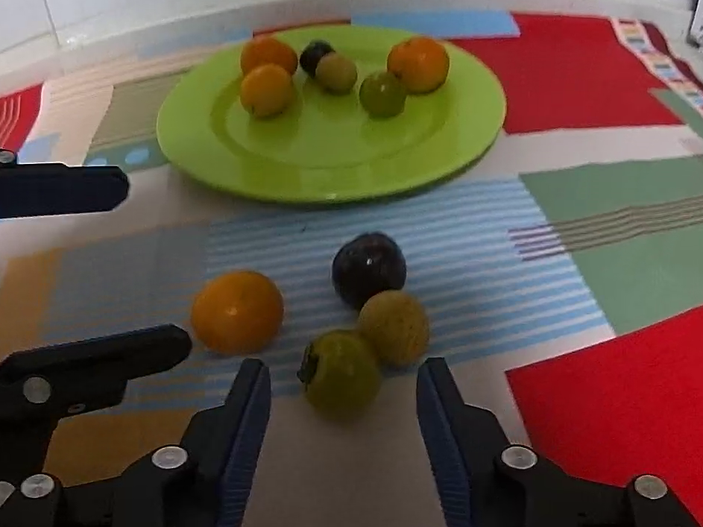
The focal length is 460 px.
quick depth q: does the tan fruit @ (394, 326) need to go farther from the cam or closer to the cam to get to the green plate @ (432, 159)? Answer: Farther.
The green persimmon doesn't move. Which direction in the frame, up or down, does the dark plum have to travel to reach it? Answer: Down.
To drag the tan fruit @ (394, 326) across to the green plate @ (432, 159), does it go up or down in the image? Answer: Up.
